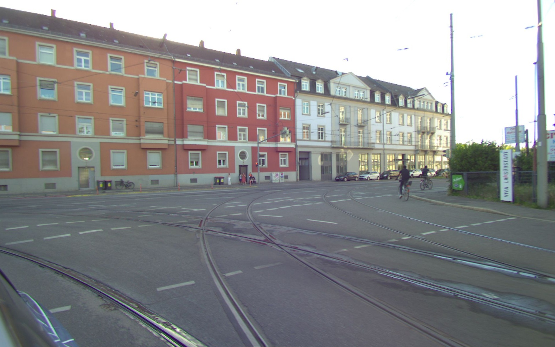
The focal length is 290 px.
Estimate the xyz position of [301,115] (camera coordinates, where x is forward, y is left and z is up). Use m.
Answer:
(44.60, -4.29, 8.61)

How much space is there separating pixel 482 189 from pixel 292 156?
31.2 m

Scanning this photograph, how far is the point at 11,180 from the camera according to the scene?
88.2ft

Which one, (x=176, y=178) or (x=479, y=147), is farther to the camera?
(x=176, y=178)

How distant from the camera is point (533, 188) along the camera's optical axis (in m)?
11.1

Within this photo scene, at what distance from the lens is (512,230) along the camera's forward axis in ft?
20.8

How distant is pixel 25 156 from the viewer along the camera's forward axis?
90.0 feet

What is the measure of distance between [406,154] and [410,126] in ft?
19.2

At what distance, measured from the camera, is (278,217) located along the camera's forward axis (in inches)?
352

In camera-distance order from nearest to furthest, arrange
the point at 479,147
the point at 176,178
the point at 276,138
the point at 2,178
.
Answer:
1. the point at 479,147
2. the point at 2,178
3. the point at 176,178
4. the point at 276,138

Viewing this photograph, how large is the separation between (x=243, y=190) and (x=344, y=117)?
32.6m

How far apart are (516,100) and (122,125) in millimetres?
36074

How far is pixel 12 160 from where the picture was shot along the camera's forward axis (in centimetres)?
2697

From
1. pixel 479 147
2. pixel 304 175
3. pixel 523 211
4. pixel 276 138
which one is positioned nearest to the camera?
pixel 523 211

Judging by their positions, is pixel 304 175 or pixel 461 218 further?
pixel 304 175

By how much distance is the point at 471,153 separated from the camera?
14484 mm

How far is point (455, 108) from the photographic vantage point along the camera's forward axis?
1862 centimetres

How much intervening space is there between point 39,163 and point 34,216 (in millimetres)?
21921

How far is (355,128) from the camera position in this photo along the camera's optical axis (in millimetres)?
50783

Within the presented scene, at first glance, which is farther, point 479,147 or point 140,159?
point 140,159

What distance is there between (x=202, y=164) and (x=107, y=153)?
410 inches

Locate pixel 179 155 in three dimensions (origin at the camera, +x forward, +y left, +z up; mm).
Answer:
(34903, 11297, 2035)

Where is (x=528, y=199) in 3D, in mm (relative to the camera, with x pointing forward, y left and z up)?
(10849, -9594, -1007)
